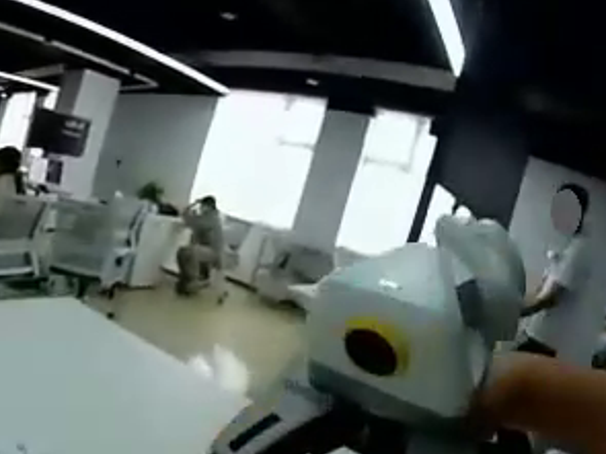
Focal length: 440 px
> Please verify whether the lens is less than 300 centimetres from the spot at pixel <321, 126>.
no
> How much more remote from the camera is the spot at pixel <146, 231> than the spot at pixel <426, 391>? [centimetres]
roughly 398 centimetres
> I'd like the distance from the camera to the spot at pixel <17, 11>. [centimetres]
roughly 385 centimetres
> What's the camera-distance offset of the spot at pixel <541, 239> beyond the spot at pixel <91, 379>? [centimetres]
roughly 339 centimetres
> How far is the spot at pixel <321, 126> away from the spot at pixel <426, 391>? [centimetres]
roughly 538 centimetres
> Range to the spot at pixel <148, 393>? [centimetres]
roughly 74 centimetres
